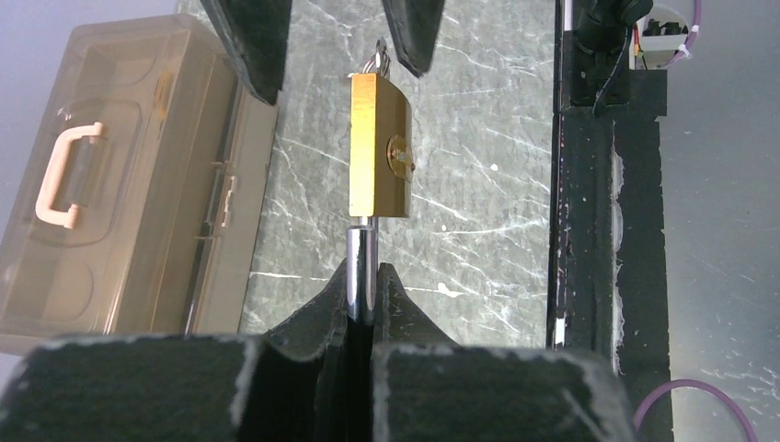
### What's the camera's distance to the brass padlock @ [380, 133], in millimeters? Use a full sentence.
The distance between the lens and the brass padlock @ [380, 133] is 123 mm.

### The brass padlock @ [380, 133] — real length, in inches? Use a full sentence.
In real life, the brass padlock @ [380, 133] is about 1.7 in long.

